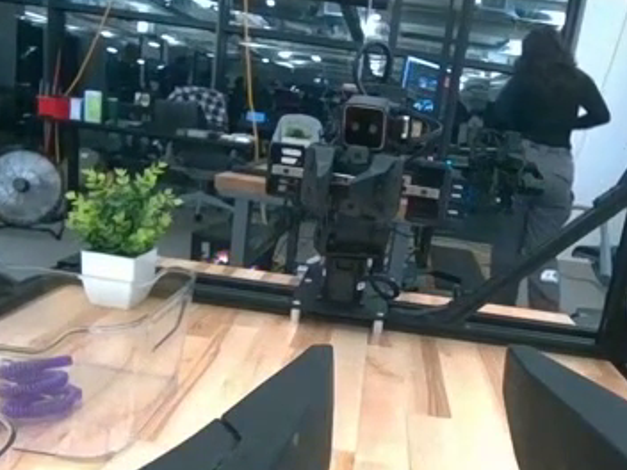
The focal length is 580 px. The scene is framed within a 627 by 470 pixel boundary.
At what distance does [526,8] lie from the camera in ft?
11.178

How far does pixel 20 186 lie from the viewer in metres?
3.788

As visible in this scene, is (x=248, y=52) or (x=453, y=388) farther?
(x=248, y=52)

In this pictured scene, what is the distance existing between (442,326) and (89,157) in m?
3.644

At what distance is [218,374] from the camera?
1.930 feet

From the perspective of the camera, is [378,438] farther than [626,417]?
Yes

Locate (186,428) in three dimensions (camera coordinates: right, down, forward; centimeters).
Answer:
(-10.5, 16.2, 48.5)

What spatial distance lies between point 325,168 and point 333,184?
0.023m

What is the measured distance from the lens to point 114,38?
12.809 feet

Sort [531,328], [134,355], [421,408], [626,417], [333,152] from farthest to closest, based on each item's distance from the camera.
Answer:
[531,328] → [333,152] → [421,408] → [134,355] → [626,417]

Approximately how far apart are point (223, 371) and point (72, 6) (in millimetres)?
3998

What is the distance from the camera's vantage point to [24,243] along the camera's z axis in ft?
12.092

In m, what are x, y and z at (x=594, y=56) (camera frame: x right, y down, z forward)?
(1.684, -1.074, 3.373)

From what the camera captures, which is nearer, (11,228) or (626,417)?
(626,417)

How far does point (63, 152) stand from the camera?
13.398ft

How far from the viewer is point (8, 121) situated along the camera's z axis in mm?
4222

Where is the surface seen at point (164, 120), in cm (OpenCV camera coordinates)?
(-89.4, -69.4, 368.3)

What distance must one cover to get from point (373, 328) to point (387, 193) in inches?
9.34

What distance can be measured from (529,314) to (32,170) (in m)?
3.627

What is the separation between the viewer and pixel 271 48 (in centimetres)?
364.9

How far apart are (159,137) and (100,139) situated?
0.482 metres

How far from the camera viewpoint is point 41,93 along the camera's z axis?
4.082 m

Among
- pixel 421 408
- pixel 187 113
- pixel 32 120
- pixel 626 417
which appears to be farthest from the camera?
pixel 32 120
